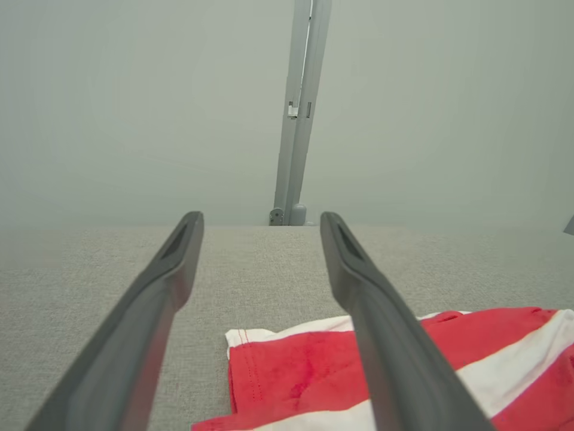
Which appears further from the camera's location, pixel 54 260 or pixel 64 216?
pixel 64 216

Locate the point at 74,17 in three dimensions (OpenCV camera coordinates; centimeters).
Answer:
(-37.6, -35.4, 46.0)

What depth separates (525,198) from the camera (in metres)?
0.936

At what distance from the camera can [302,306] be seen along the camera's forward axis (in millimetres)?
296

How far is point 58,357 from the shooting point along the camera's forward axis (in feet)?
0.692

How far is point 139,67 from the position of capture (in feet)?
1.728

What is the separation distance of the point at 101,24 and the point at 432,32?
0.661 meters

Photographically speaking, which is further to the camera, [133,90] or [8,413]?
[133,90]

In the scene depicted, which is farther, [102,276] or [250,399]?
[102,276]

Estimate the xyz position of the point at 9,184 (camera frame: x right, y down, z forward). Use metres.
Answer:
(-0.612, -0.068, 0.568)

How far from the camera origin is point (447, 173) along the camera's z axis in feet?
2.719

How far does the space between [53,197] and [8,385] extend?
559 mm

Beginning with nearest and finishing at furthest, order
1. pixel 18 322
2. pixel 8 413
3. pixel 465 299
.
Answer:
pixel 8 413, pixel 18 322, pixel 465 299

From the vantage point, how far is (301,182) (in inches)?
29.57

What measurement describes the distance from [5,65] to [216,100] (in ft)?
1.309

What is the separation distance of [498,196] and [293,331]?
2.972ft

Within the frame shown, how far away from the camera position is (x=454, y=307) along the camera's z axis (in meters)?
0.325

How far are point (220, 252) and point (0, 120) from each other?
0.563 meters

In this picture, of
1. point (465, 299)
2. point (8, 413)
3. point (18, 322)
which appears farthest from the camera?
point (465, 299)

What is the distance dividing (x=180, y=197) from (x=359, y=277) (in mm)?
661

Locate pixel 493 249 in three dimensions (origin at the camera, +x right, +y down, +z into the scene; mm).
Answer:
(298, 49, 457)

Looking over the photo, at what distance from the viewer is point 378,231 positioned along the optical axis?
1.547 ft

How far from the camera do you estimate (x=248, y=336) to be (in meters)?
0.243
